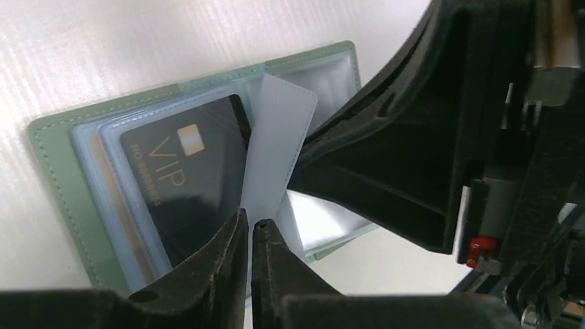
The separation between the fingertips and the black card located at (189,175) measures 3 cm.
